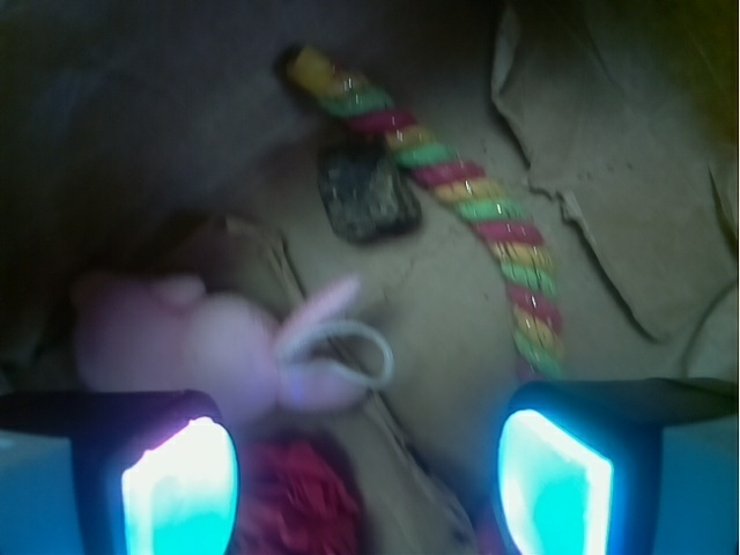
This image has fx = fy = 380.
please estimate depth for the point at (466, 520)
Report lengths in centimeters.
12.4 centimeters

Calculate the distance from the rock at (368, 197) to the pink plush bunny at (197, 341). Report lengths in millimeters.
69 millimeters

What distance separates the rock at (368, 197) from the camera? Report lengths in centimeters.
12.7 centimeters

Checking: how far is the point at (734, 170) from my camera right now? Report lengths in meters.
0.141 meters

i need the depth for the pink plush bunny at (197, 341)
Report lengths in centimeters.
10.7 centimeters

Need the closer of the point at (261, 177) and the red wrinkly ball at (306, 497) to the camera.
the red wrinkly ball at (306, 497)

